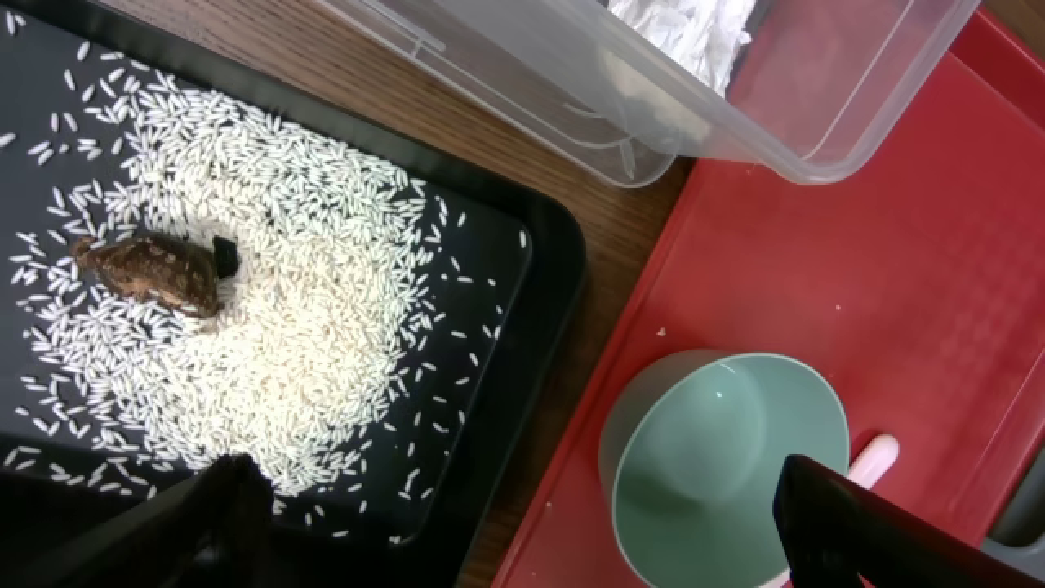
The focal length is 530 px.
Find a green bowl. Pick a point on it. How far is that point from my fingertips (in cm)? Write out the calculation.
Where the fingertips would meet: pixel (517, 483), depth ~ 9.5 cm
Green bowl: pixel (715, 414), depth ~ 27.6 cm
Forward = object depth - fingertip depth = 27.6 - 9.5 = 18.1 cm
Right of the fingertips ~ 10.2 cm
Down from the fingertips ~ 2.8 cm
Total distance = sqrt(forward**2 + right**2 + down**2) = sqrt(18.1**2 + 10.2**2 + 2.8**2) = 21.0 cm
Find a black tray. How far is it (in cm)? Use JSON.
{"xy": [539, 275], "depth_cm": 23.5}
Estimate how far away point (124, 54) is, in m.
0.18
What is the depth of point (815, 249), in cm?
27.4
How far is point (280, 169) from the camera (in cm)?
20.4
